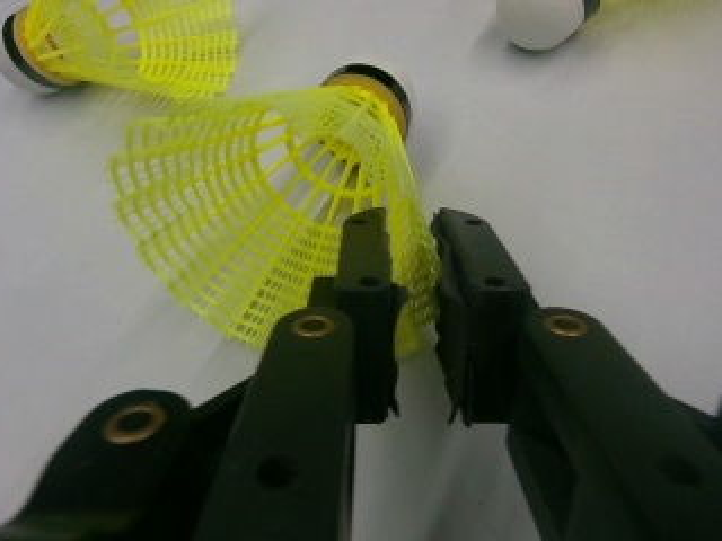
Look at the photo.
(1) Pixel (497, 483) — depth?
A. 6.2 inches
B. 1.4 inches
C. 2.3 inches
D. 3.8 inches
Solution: D
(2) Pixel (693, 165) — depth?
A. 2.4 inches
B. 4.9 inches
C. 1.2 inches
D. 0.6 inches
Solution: B
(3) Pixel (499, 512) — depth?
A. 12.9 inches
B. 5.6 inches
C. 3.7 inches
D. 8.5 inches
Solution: C
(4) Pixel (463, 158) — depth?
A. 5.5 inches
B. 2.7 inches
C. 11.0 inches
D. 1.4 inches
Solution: A
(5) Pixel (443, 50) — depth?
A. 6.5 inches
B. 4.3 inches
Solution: A
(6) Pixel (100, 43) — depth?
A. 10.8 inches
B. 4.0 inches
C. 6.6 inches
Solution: C
